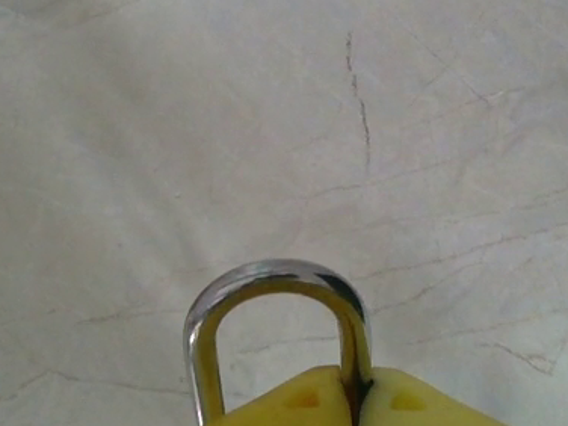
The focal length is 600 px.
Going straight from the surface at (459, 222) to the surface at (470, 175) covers 14 mm.
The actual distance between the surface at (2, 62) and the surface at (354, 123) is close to 120 mm.
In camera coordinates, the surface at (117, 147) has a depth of 193 mm.
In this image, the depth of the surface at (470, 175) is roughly 170 mm.
